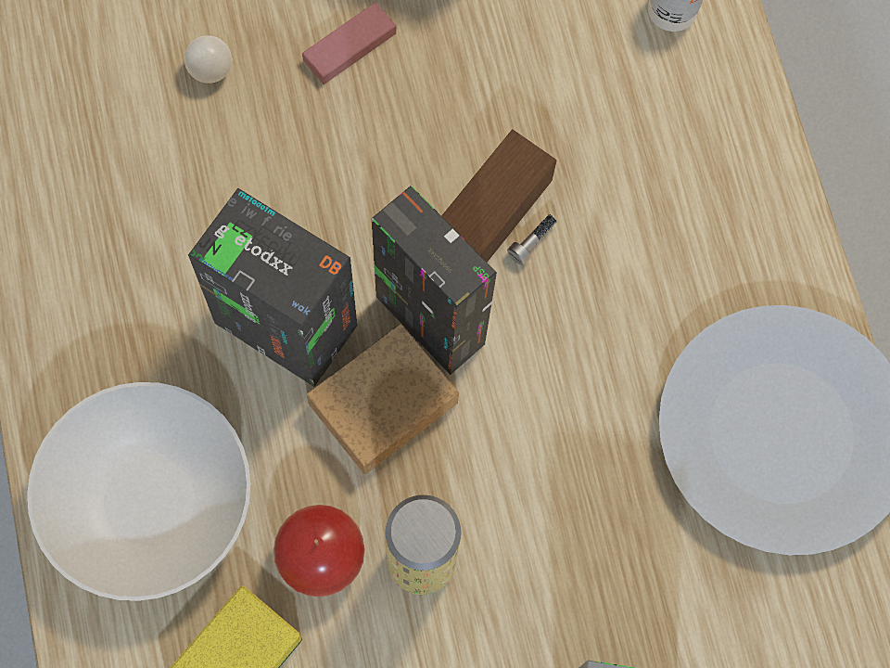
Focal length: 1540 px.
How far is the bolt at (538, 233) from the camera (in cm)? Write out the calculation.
Actual span: about 5.2 cm
Opposite edges: (513, 259), (555, 217)
Span in pixels = sqrt((555 - 513)^2 + (259 - 217)^2) = 59 px
Distance = focal length * actual span / span in pixels = 1540 * 5.2 / 59 = 135.7 cm
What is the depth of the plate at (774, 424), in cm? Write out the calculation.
Actual span: about 20.0 cm
Opposite edges: (774, 305), (774, 552)
Span in pixels = 552 - 305 = 247 px
Distance = focal length * actual span / span in pixels = 1540 * 20.0 / 247 = 124.7 cm
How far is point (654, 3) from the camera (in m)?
1.32
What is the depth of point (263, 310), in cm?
110.9
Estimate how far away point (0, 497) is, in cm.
199.9
